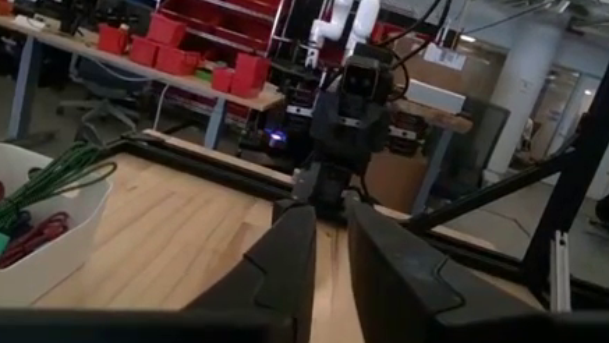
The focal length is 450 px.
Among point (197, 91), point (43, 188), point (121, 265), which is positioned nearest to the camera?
point (43, 188)

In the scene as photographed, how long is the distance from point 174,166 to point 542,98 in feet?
15.87

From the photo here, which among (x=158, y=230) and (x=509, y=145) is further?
(x=509, y=145)

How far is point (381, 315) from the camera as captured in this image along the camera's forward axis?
82 mm

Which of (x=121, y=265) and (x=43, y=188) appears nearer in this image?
(x=43, y=188)

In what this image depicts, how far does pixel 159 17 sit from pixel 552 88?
4.14m

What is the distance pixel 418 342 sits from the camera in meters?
0.07

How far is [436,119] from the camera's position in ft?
6.87

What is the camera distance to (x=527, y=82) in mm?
4716

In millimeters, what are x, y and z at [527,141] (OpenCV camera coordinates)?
(2354, -321, 4774)

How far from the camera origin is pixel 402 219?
2.650 ft

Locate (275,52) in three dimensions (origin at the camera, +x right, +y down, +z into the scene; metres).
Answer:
(-0.236, -0.962, 3.592)

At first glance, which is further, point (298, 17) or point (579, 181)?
point (298, 17)

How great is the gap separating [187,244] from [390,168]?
1.84 m

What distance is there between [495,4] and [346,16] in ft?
10.56

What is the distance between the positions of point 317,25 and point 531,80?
3446 millimetres

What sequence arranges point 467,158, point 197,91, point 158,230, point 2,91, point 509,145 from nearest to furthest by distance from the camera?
point 158,230, point 197,91, point 467,158, point 2,91, point 509,145

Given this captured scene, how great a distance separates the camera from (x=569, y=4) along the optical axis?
452.6 centimetres

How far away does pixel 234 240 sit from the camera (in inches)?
23.28

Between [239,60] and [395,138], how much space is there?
1.69 m

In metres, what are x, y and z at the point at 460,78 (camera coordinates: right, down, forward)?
(0.832, -0.496, 2.394)

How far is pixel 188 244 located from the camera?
0.54 meters

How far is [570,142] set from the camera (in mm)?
715
